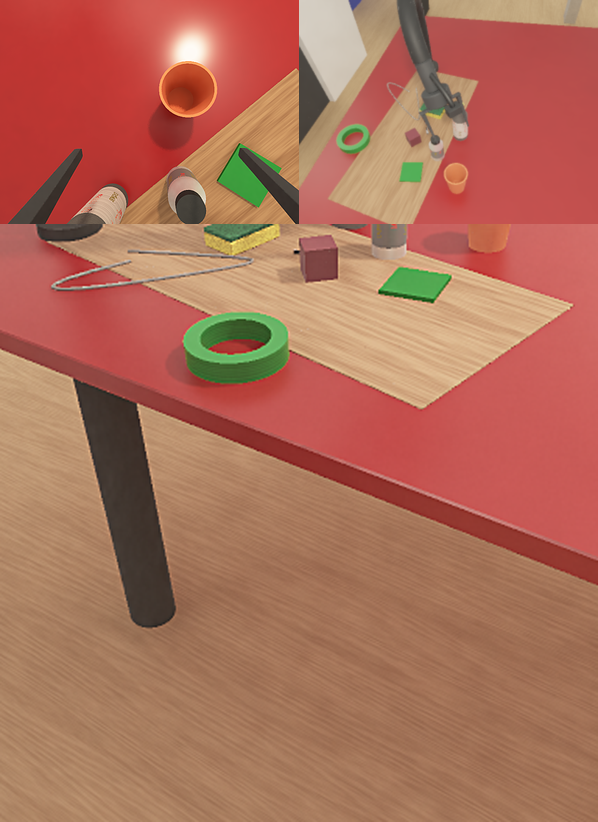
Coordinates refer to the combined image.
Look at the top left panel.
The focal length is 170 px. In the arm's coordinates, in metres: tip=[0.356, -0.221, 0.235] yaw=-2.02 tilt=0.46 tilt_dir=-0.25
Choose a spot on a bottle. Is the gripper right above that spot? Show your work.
Bottle: pixel (186, 195)
Spot straight below the gripper: (161, 136)
Error right in the image ≈ 0.024 m
Error up in the image ≈ -0.055 m
Image right, in the arm's axes = (cos(yaw), sin(yaw)) = (cos(-2.02), sin(-2.02)) = (-0.434, -0.901)
Image up, in the arm's axes = (-sin(yaw), cos(yaw)) = (0.901, -0.434)
Move = error right * image right + error up * image up = 0.024 * (-0.434, -0.901) + (-0.055) * (0.901, -0.434) = (-0.060, 0.002) m
Target = tip + move = (0.356, -0.221) + (-0.060, 0.002) = (0.296, -0.219) m
Length of the move = sqrt((-0.060)^2 + 0.002^2) = 0.060 m
Lined up (within 0.02 m)? 0.060 >= 0.02, so no
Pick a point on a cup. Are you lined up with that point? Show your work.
Cup: pixel (187, 89)
Spot straight below the gripper: (161, 136)
Error right in the image ≈ 0.043 m
Error up in the image ≈ 0.076 m
Image right, in the arm's axes = (cos(yaw), sin(yaw)) = (cos(-2.02), sin(-2.02)) = (-0.434, -0.901)
Image up, in the arm's axes = (-sin(yaw), cos(yaw)) = (0.901, -0.434)
Move = error right * image right + error up * image up = 0.043 * (-0.434, -0.901) + 0.076 * (0.901, -0.434) = (0.050, -0.072) m
Target = tip + move = (0.356, -0.221) + (0.050, -0.072) = (0.406, -0.293) m
Length of the move = sqrt(0.050^2 + (-0.072)^2) = 0.088 m
Lined up (within 0.02 m)? 0.088 >= 0.02, so no
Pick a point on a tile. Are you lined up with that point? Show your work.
Tile: pixel (244, 177)
Spot straight below the gripper: (161, 136)
Error right in the image ≈ 0.124 m
Error up in the image ≈ -0.061 m
Image right, in the arm's axes = (cos(yaw), sin(yaw)) = (cos(-2.02), sin(-2.02)) = (-0.434, -0.901)
Image up, in the arm's axes = (-sin(yaw), cos(yaw)) = (0.901, -0.434)
Move = error right * image right + error up * image up = 0.124 * (-0.434, -0.901) + (-0.061) * (0.901, -0.434) = (-0.109, -0.085) m
Target = tip + move = (0.356, -0.221) + (-0.109, -0.085) = (0.247, -0.306) m
Length of the move = sqrt((-0.109)^2 + (-0.085)^2) = 0.138 m
Lined up (within 0.02 m)? 0.138 >= 0.02, so no
